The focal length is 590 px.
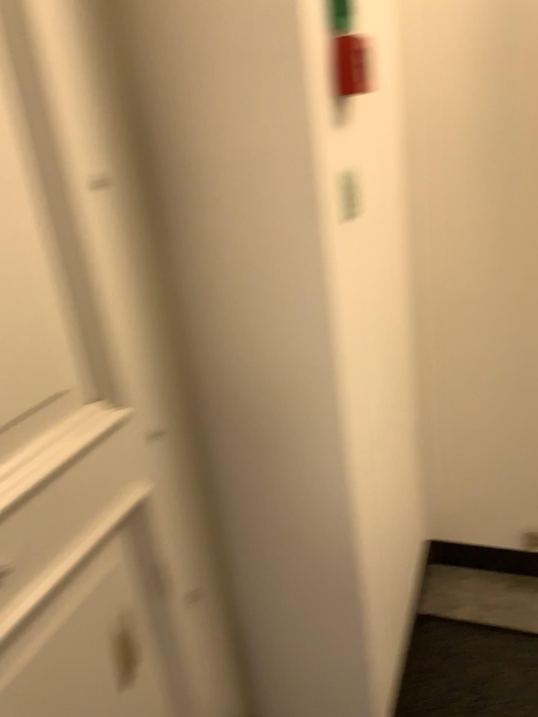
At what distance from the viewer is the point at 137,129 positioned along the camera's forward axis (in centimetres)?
91

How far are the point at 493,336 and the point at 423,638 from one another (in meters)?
0.88

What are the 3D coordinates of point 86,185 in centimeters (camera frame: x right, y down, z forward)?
(-25, -23, 81)

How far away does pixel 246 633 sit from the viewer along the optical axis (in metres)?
1.37

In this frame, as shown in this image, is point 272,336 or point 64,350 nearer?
point 64,350

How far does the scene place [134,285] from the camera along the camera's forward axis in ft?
3.01

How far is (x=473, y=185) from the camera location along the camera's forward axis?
1.54 metres

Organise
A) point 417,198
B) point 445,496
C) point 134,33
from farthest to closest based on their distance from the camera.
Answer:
point 445,496, point 417,198, point 134,33

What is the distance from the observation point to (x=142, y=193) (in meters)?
0.92

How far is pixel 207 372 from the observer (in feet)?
3.66

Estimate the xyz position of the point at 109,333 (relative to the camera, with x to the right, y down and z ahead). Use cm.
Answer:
(-24, -3, 88)

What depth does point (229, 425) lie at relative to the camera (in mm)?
1145

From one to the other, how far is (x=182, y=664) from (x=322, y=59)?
106cm

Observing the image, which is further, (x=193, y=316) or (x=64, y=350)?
(x=193, y=316)

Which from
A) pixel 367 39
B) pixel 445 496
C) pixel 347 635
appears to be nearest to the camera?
pixel 367 39

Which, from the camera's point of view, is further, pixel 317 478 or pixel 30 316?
pixel 317 478

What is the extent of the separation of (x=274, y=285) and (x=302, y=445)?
310 millimetres

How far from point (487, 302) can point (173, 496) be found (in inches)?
41.3

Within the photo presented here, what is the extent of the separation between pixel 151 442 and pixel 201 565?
0.98ft

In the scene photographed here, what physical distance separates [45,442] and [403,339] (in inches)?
39.1

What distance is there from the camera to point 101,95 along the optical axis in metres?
0.85

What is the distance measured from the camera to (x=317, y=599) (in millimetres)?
1251

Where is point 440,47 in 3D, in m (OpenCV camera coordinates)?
(0.43, -0.75, 1.46)
